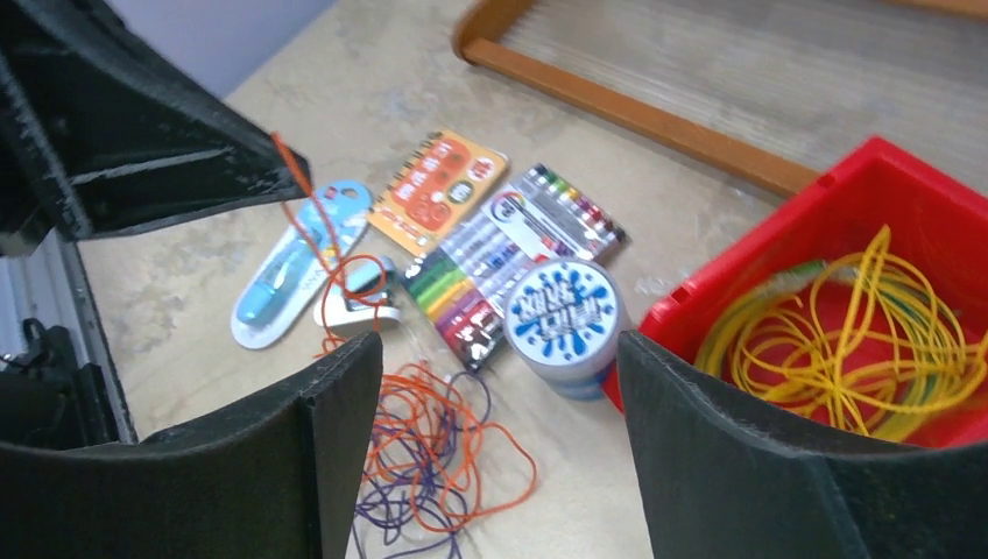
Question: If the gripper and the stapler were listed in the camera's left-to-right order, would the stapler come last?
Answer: No.

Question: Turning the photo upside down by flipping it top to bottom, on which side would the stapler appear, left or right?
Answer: Left.

